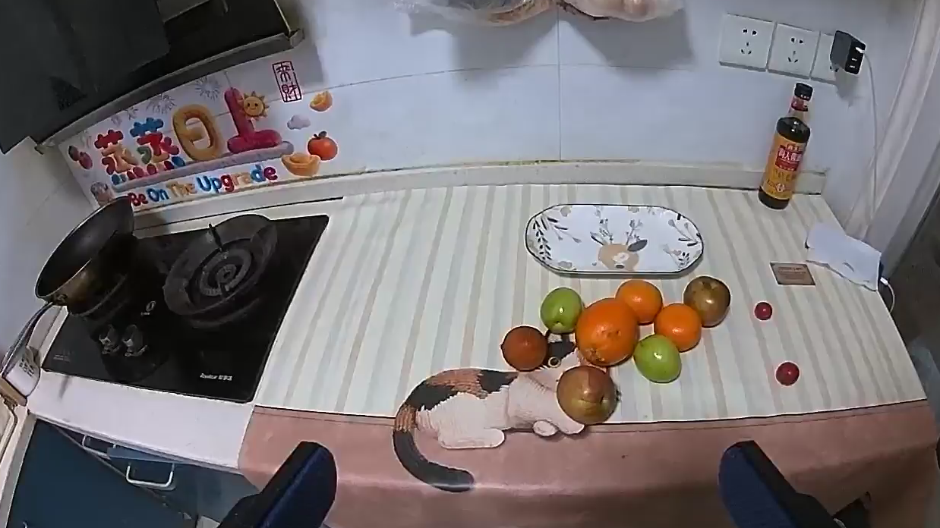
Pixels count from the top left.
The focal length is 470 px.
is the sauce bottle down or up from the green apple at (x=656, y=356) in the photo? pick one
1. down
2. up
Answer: 2
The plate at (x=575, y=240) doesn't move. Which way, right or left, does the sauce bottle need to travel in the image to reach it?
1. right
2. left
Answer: 2
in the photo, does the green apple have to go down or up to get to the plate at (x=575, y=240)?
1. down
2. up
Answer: 2
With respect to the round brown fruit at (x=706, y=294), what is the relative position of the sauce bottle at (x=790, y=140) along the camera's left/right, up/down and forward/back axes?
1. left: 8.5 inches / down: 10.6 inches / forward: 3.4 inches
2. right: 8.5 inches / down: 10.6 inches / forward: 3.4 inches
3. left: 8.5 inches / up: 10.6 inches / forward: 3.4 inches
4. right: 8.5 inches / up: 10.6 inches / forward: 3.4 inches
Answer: 4
